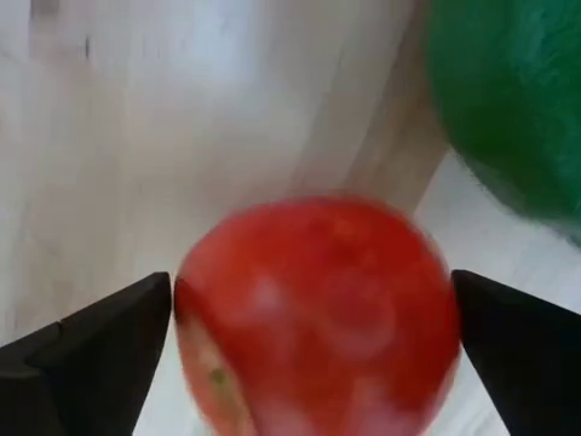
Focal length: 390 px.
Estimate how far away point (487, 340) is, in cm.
8.9
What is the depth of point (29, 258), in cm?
15.1
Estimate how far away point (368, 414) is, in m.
0.082
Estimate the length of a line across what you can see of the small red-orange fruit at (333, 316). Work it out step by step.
True size ≈ 6.8 cm
Edges: (176, 316), (458, 316)
Size in pixels = 458 − 176 = 282 px
